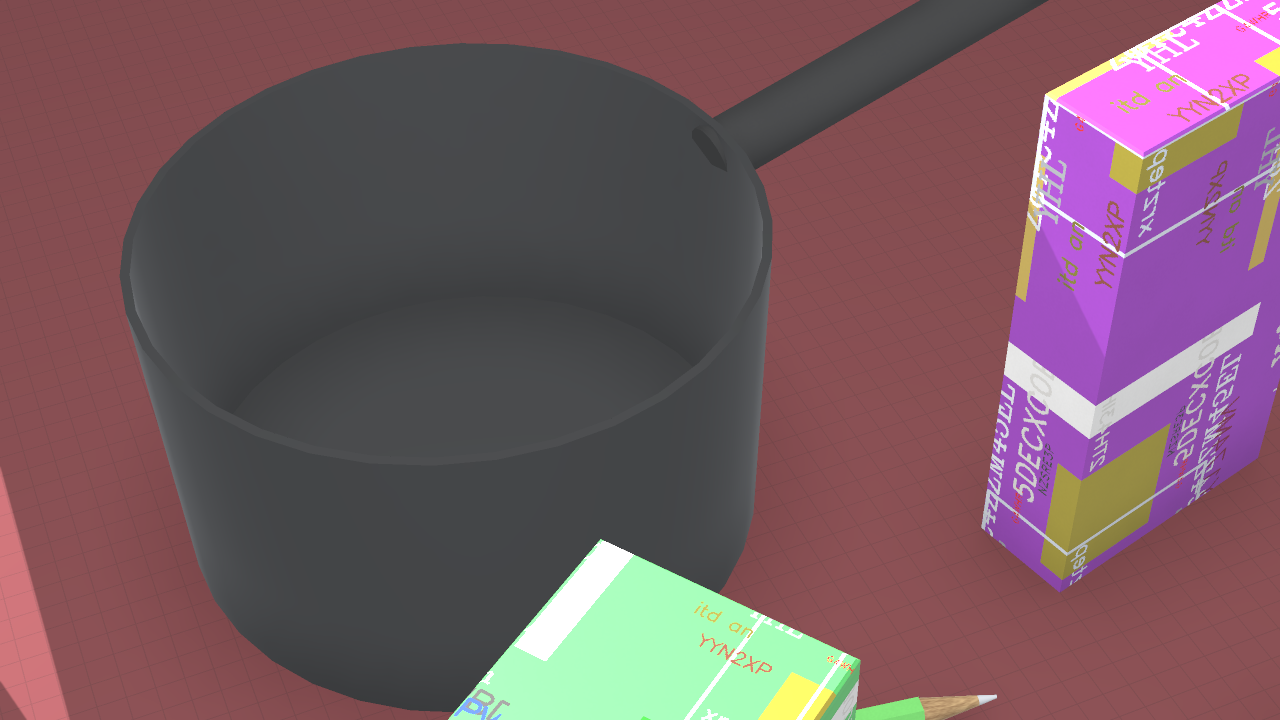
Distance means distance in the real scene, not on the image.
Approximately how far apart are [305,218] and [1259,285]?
0.324 meters

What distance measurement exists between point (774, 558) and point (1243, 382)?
164 millimetres

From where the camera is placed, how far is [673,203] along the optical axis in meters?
0.713

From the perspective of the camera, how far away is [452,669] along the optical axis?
62.9 cm

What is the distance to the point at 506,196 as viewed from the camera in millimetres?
748

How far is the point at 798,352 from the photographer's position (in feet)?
2.498

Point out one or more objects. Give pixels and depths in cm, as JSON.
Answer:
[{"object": "box", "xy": [1143, 293], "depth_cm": 59.5}]

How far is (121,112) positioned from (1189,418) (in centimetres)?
46.6

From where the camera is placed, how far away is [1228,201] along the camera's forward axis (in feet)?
1.958

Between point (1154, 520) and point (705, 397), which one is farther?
point (1154, 520)

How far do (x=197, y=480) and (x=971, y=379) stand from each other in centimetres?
28.7

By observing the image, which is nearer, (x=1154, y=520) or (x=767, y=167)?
(x=1154, y=520)

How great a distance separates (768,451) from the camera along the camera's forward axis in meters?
0.725

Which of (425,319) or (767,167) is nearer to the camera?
(425,319)

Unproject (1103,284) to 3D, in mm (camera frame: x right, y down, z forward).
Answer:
(132, -22, 588)

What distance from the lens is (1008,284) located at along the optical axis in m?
0.787

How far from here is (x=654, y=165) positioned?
71.0 cm

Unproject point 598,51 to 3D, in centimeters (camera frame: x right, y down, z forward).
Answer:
(-1.8, -13.5, 90.2)
